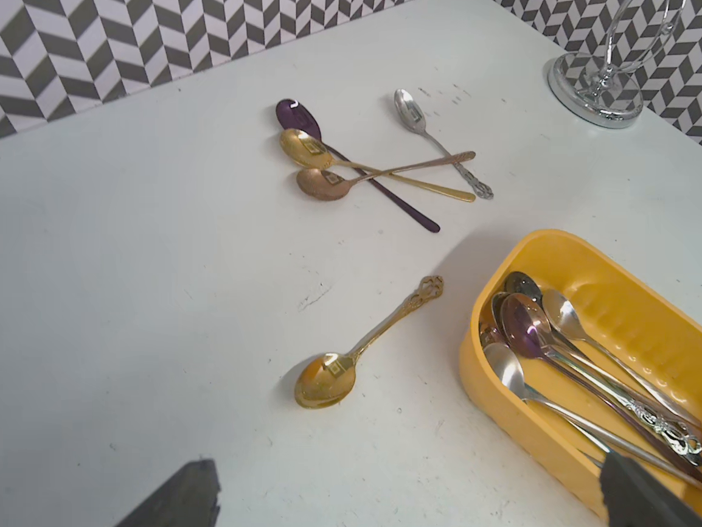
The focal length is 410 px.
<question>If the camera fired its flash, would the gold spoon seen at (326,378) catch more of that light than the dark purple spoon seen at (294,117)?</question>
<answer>yes</answer>
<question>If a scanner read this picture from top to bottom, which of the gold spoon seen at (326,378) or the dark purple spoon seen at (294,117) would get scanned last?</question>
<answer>the gold spoon</answer>
